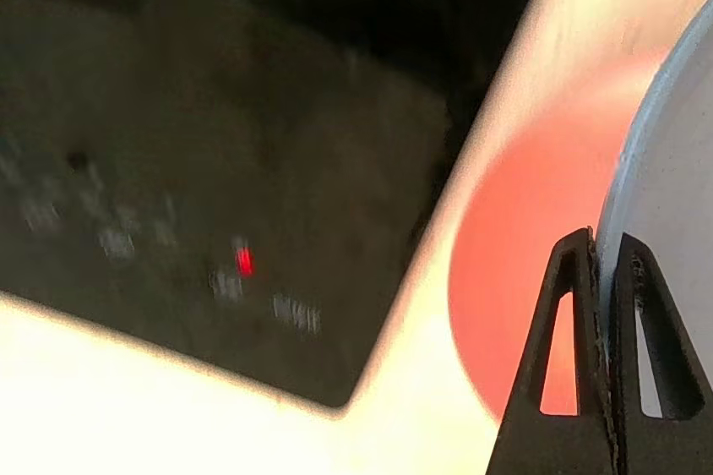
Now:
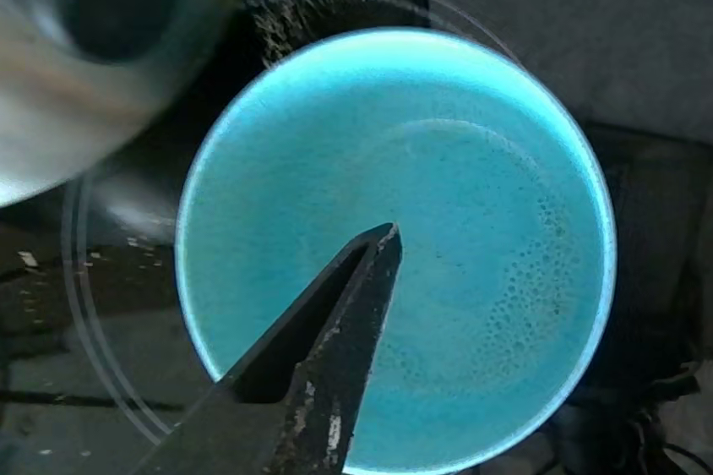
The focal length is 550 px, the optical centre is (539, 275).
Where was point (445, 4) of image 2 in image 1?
out of view
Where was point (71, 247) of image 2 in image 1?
out of view
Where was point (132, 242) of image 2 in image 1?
out of view
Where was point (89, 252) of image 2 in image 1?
out of view
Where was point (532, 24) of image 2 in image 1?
out of view
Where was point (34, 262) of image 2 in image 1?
out of view
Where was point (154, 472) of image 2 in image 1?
on the gripper
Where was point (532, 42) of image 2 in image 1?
out of view
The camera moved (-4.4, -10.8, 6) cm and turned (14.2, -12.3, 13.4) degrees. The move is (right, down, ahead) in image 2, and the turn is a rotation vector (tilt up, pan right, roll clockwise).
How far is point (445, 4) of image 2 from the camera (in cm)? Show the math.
In image 1: out of view, so can't triangulate
Depth by eye ≈ 19.3 cm
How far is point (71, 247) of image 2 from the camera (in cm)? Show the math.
In image 1: out of view, so can't triangulate
Depth by eye ≈ 20.3 cm
